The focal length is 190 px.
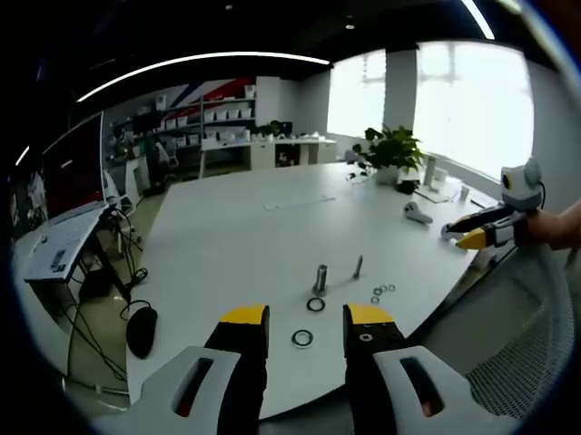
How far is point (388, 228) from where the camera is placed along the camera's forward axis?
0.607m

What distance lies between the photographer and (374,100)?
2.933m

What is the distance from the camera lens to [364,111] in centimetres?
322.7

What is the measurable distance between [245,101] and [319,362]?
609.6cm

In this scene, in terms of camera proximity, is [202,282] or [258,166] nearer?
[202,282]

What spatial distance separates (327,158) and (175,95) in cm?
495.3

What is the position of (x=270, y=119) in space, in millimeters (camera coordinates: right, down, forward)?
(-1017, -3036, 5081)

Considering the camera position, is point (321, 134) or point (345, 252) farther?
point (321, 134)

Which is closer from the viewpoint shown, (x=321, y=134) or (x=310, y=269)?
(x=310, y=269)

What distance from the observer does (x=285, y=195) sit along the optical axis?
0.833 meters

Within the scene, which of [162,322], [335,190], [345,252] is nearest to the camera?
[162,322]

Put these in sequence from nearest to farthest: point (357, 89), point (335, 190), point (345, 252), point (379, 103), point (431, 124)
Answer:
1. point (345, 252)
2. point (335, 190)
3. point (431, 124)
4. point (379, 103)
5. point (357, 89)

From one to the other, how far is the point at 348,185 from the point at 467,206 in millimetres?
804

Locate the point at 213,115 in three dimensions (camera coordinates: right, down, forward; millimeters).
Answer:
(-2549, -2981, 4387)

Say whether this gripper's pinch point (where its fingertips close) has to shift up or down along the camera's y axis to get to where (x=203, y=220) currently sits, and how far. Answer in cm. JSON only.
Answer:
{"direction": "up", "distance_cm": 5.3}

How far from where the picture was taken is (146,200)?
2.854 meters

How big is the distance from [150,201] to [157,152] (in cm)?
121.1

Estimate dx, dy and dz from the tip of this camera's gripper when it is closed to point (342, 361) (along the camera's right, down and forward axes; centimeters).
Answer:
(6.3, 16.9, 11.5)

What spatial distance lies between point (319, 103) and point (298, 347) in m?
5.246

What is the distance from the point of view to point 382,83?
263.1 centimetres

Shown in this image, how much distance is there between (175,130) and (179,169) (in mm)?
1285

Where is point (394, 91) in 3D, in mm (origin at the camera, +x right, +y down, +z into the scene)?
(1424, -2062, 2282)

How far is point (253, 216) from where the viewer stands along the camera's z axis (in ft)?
2.134

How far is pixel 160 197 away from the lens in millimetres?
3007

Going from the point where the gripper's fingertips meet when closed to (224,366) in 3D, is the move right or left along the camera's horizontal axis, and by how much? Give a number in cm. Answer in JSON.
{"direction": "left", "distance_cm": 2.5}

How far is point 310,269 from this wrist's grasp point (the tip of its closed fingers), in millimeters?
313

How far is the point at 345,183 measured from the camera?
3.348 ft
